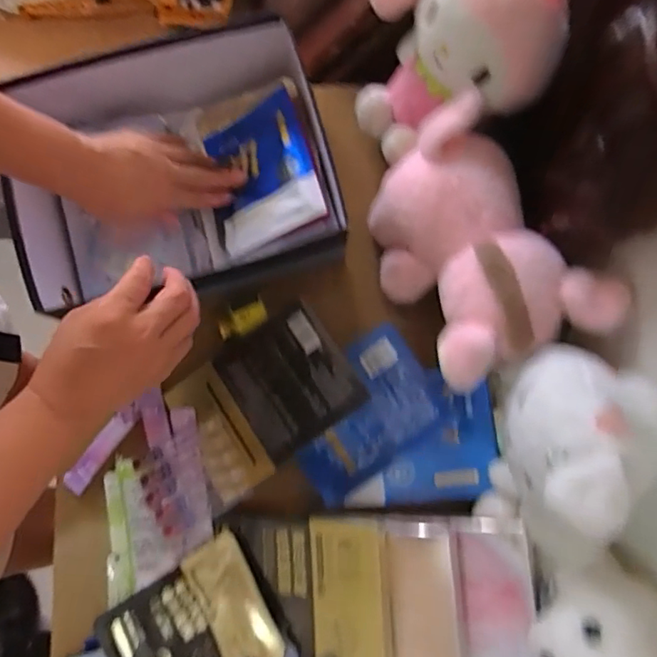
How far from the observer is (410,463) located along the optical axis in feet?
1.69

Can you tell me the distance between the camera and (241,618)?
0.49 metres

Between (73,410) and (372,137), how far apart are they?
0.40m

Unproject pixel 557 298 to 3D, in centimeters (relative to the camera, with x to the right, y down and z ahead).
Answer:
(19.0, -2.5, 44.1)

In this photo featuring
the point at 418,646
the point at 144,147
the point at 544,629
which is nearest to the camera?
the point at 544,629

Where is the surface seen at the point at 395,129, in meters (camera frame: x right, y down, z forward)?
(0.069, -0.204, 0.545)

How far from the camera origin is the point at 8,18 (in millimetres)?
749

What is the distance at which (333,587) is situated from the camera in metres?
0.47

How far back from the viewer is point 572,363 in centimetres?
39.5

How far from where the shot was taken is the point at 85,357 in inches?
14.45

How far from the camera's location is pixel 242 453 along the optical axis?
0.52 metres

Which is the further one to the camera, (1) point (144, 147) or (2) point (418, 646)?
(1) point (144, 147)

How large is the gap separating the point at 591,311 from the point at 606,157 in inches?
5.00

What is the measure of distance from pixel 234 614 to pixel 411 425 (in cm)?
23.8

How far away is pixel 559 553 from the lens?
430 millimetres

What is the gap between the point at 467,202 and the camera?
1.507 feet

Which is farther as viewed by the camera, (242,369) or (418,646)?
(242,369)

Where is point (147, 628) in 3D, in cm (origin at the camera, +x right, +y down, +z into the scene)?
(-17.2, 28.7, 50.7)

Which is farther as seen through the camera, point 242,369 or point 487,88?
point 242,369

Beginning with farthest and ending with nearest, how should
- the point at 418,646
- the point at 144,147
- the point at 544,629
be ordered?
the point at 144,147, the point at 418,646, the point at 544,629

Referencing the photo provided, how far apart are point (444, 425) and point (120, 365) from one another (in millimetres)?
294

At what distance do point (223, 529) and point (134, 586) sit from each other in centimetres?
10.3

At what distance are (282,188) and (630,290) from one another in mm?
328
